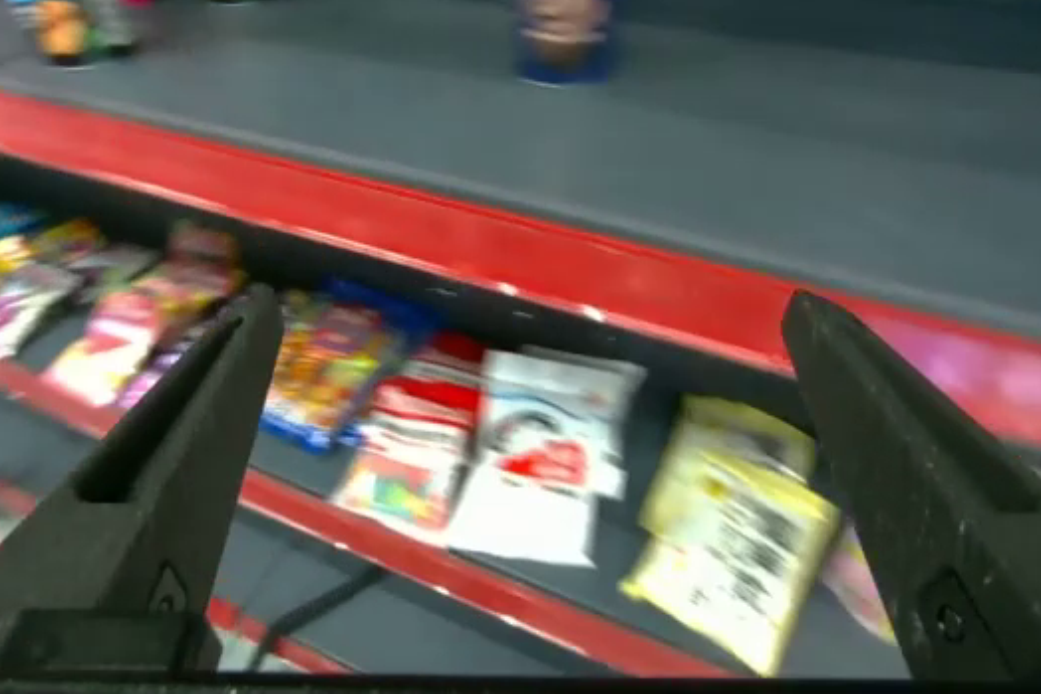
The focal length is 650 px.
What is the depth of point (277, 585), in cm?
102.5
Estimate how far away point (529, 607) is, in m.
0.620
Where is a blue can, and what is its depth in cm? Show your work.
Location: (565, 26)
Endpoints: (519, 31), (612, 31)
Span in pixels = 612 - 519 = 93 px
True span ≈ 5.9 cm
Distance from the camera = focal length × true span / span in pixels = 650 × 5.9 / 93 = 41.2 cm
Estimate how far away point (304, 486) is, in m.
0.694
